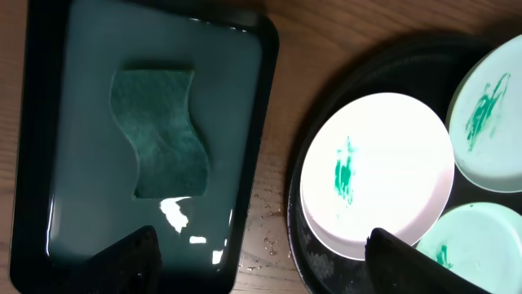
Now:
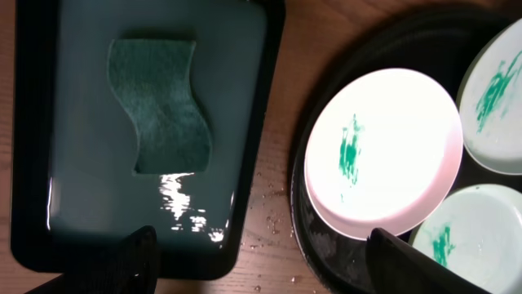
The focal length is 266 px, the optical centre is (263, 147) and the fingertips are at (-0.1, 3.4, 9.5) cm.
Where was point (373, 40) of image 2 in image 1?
[364, 66]
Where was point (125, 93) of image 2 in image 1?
[126, 121]
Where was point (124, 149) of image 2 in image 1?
[124, 174]
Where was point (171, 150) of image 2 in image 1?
[170, 175]
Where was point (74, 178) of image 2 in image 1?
[75, 202]
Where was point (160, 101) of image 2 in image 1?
[160, 128]
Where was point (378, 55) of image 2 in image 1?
[368, 79]
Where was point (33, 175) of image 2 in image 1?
[35, 200]
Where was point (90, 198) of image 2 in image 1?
[90, 222]
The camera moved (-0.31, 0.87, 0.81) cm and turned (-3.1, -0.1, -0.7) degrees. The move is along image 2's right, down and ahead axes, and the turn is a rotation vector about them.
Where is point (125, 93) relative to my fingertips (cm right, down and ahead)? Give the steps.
Match in image 1: (126, 121)
Lens distortion: small
Without the rotation = (126, 121) rotated by (3.1, 0.1, 0.7) degrees = (126, 105)
Disparity in y = 105 − 93 = 12 px
Pixels from centre = 105 − 147 = -42 px
Depth = (focal length × move down − pixels from centre × move ahead) ÷ disparity = (266 × 0.87 − (-42) × 0.81) ÷ 12 = (231.42 − (-34.02)) ÷ 12 = 265.44 ÷ 12 = 22.1 cm
Right of the camera ≈ -11.6 cm
Down from the camera ≈ -4.6 cm
From the fingertips = (right, down, depth) − fingertips = (-11.6, -4.6, 22.1) − (-0.1, 3.4, 9.5) = (-11.5, -8.0, 12.6) cm
Between the fingers? no
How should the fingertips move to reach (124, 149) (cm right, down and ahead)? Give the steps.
Match in image 1: (124, 174)
Lens distortion: small
Without the rotation = (124, 174) rotated by (3.1, 0.1, 0.7) degrees = (125, 158)
Disparity in y = 158 − 149 = 9 px, too small to triangulate
Depth by eye ≈ 24.9 cm
Right of the camera = (x − centre x) × depth ÷ focal length = (124 − 263) × 24.9 ÷ 266 = -13.0 cm
Down from the camera = (y − centre y) × depth ÷ focal length = (149 − 147) × 24.9 ÷ 266 = 0.2 cm
From the fingertips = (right, down, depth) − fingertips = (-13.0, 0.2, 24.9) − (-0.1, 3.4, 9.5) = (-12.9, -3.2, 15.4) cm
Between the fingers? no
